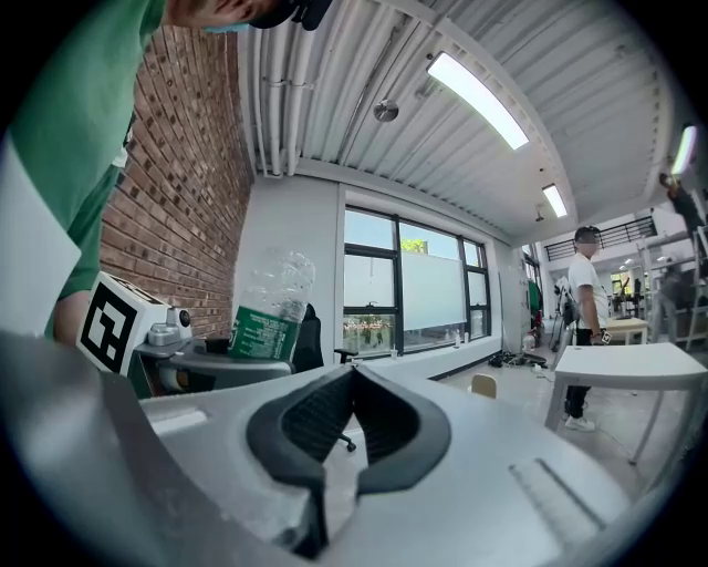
Q1. In terms of distance from the camera, by what margin does the bin seen at (482,385) exceed the bottle seen at (270,308)?
A. 0.71 metres B. 0.45 metres
A1. A

Q2. How far apart, point to point, are the surface at (325,295) and the surface at (428,204)?
A. 2.11 metres B. 1.30 metres
A2. A

Q3. How far is the surface at (355,287) from me, looking through this camera?
A. 1.17 metres B. 4.20 metres C. 2.22 metres D. 7.94 metres
A3. C

